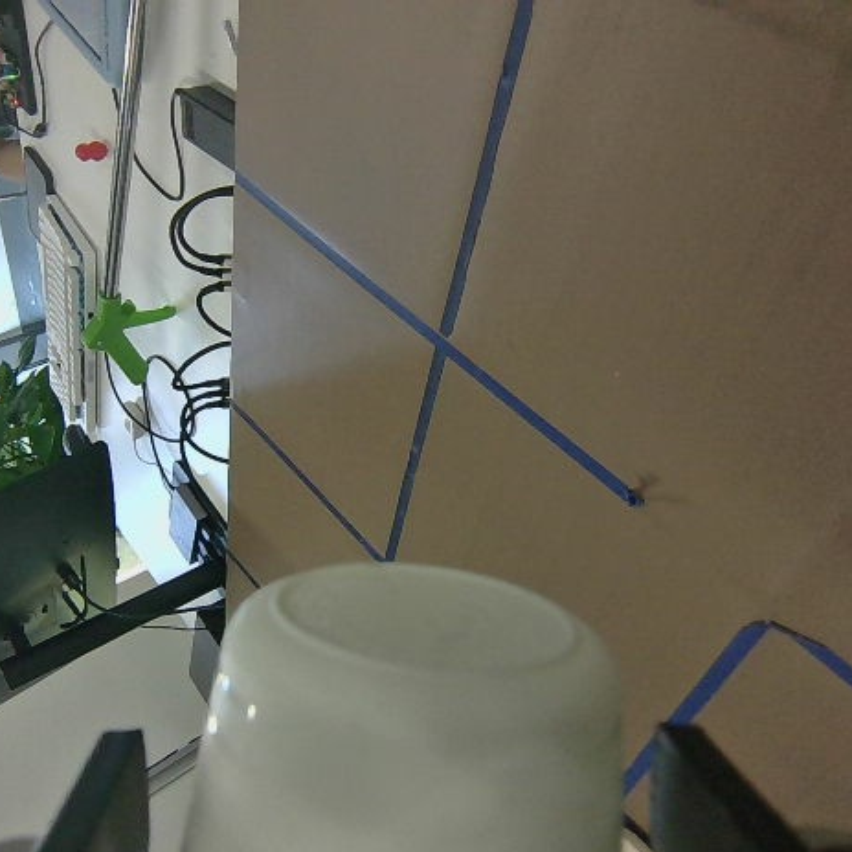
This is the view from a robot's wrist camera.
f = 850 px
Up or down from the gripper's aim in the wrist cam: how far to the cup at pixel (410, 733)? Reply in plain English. The gripper's vertical error to the cup at pixel (410, 733), expressed in its own frame, is 18 mm up.
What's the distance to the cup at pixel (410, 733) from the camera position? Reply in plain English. The picture puts the cup at pixel (410, 733) at a depth of 127 mm.
